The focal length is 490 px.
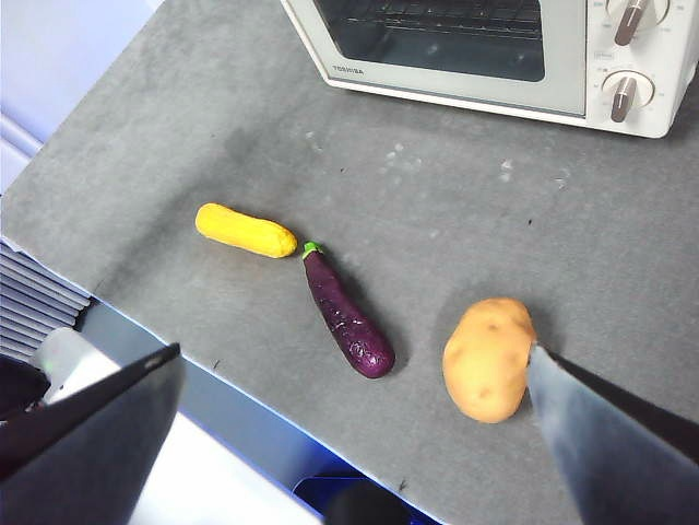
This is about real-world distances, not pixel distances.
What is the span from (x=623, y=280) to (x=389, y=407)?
0.214m

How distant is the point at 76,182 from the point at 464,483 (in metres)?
0.672

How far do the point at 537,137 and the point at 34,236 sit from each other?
0.679 meters

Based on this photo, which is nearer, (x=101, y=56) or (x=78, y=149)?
(x=78, y=149)

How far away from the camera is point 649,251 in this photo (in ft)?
1.301

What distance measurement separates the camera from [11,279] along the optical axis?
1454mm

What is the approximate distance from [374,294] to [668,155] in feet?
0.932

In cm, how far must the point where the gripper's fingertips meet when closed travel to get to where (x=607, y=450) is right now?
6.2

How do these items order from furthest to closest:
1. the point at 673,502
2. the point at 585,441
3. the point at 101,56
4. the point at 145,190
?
the point at 101,56
the point at 145,190
the point at 585,441
the point at 673,502

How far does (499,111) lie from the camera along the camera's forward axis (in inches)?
18.78

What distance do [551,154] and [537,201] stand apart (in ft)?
0.173

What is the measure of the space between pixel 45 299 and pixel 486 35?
63.29 inches

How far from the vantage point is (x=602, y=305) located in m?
0.390

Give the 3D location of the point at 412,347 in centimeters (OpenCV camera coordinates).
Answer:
(4.7, 7.6, 43.1)

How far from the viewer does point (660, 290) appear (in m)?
0.380

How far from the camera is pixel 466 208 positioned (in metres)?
0.475

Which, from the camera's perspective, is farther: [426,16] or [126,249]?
[126,249]

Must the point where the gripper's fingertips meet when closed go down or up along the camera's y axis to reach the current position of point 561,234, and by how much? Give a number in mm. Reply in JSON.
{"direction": "up", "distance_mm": 49}

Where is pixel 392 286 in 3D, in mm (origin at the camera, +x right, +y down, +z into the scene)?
(32, 24, 466)

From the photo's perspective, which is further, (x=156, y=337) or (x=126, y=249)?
(x=126, y=249)

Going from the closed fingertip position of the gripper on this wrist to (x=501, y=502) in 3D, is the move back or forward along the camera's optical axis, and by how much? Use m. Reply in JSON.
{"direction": "forward", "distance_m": 0.221}

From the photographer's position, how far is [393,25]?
491 millimetres

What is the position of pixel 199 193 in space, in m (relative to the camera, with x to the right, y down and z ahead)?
(-0.201, -0.085, 0.623)

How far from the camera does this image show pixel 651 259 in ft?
1.289

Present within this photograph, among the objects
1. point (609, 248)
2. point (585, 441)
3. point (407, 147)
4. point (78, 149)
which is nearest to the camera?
point (585, 441)

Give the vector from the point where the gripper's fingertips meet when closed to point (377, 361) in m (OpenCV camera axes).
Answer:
(0.016, 0.057, 0.269)

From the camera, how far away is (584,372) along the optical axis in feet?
0.374
